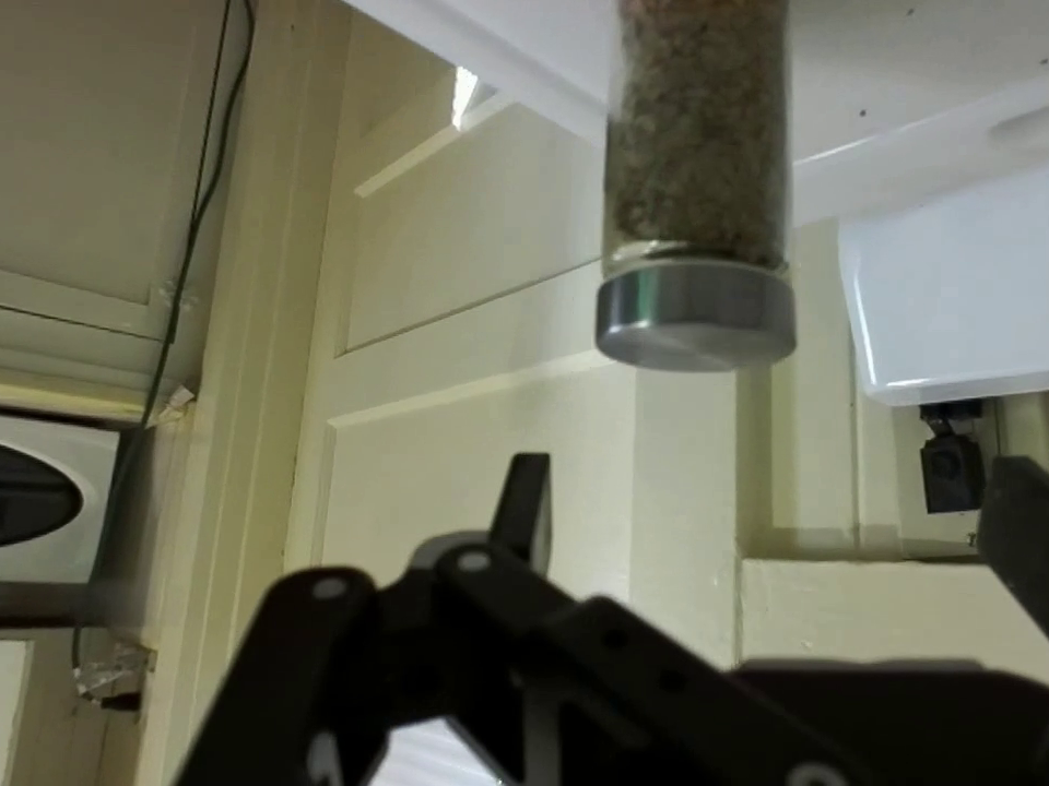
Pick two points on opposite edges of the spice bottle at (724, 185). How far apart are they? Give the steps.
True size ≈ 4.1 cm
Edge pixels: (604, 185), (790, 185)
Apparent size = 790 − 604 = 186 px
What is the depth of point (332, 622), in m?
0.10
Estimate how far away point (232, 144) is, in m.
1.37
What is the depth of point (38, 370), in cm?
115.4
